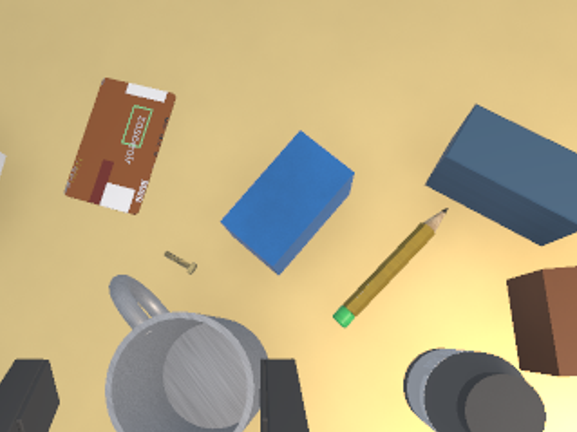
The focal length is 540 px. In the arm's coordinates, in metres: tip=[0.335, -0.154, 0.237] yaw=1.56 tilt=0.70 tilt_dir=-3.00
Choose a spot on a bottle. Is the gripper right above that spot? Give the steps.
Bottle: pixel (474, 402)
Where the gripper would land if it went straight down: (235, 358)
Error right in the image ~ 0.111 m
Error up in the image ~ -0.012 m
Image right, in the arm's axes = (cos(yaw), sin(yaw)) = (cos(1.56), sin(1.56)) = (0.011, 1.000)
Image up, in the arm's axes = (-sin(yaw), cos(yaw)) = (-1.000, 0.011)
Move = error right * image right + error up * image up = 0.111 * (0.011, 1.000) + (-0.012) * (-1.000, 0.011) = (0.013, 0.111) m
Target = tip + move = (0.335, -0.154) + (0.013, 0.111) = (0.348, -0.043) m
Length of the move = sqrt(0.013**2 + 0.111**2) = 0.112 m
Lined up (within 0.02 m)? 0.112 >= 0.02, so no
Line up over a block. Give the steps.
Block: pixel (290, 203)
Where the gripper would land if it went straight down: (235, 358)
Error right in the image ~ 0.036 m
Error up in the image ~ 0.084 m
Image right, in the arm's axes = (cos(yaw), sin(yaw)) = (cos(1.56), sin(1.56)) = (0.011, 1.000)
Image up, in the arm's axes = (-sin(yaw), cos(yaw)) = (-1.000, 0.011)
Move = error right * image right + error up * image up = 0.036 * (0.011, 1.000) + 0.084 * (-1.000, 0.011) = (-0.084, 0.037) m
Target = tip + move = (0.335, -0.154) + (-0.084, 0.037) = (0.251, -0.117) m
Length of the move = sqrt((-0.084)**2 + 0.037**2) = 0.092 m
Lined up to begin with (within 0.02 m)? 0.092 >= 0.02, so no
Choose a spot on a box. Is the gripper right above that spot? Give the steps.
Box: pixel (520, 178)
Where the gripper would land if it went straight down: (235, 358)
Error right in the image ~ 0.152 m
Error up in the image ~ 0.093 m
Image right, in the arm's axes = (cos(yaw), sin(yaw)) = (cos(1.56), sin(1.56)) = (0.011, 1.000)
Image up, in the arm's axes = (-sin(yaw), cos(yaw)) = (-1.000, 0.011)
Move = error right * image right + error up * image up = 0.152 * (0.011, 1.000) + 0.093 * (-1.000, 0.011) = (-0.091, 0.153) m
Target = tip + move = (0.335, -0.154) + (-0.091, 0.153) = (0.244, -0.001) m
Length of the move = sqrt((-0.091)**2 + 0.153**2) = 0.178 m
Lined up (within 0.02 m)? 0.178 >= 0.02, so no
